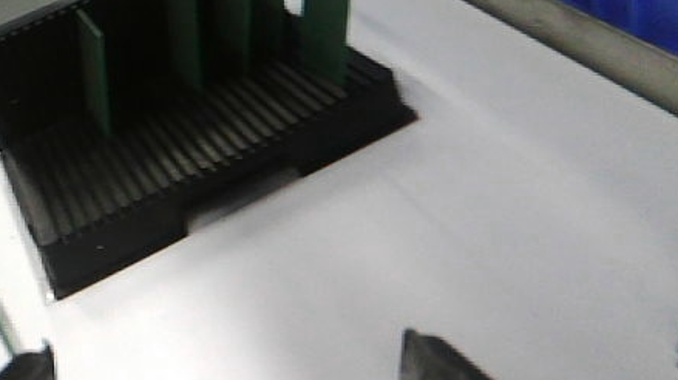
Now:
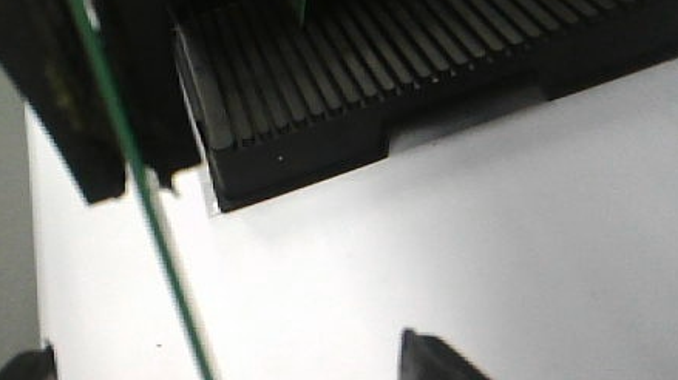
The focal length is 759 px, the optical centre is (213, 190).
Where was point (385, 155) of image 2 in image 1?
[184, 234]
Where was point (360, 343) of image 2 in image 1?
out of view
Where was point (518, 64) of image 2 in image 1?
[273, 151]
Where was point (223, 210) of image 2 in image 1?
[57, 298]
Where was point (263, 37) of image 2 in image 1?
[77, 152]
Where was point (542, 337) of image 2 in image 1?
[311, 353]
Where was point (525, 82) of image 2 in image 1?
[282, 165]
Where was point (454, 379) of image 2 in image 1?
on the gripper
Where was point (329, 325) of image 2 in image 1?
[152, 375]
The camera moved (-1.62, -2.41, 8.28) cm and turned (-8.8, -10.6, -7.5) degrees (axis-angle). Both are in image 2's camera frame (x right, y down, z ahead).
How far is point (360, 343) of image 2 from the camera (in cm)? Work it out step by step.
Same point in image 1: out of view, so can't triangulate
Depth by eye ≈ 33.1 cm
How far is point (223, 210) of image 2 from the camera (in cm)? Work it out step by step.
Same point in image 1: (57, 298)
Lens distortion: small
Without the rotation = (57, 298) rotated by (8.8, 10.6, 7.5) degrees = (195, 168)
Disparity in y = 168 - 210 = -42 px
Pixels from centre = 168 - 190 = -22 px
Depth = (focal length * move down - pixels from centre * move ahead) / disparity = (759 * (-2.41) - (-22) * 8.28) / (-42) = (-1829.19 - (-182.16)) / (-42) = -1647.03 / (-42) = 39.2 cm
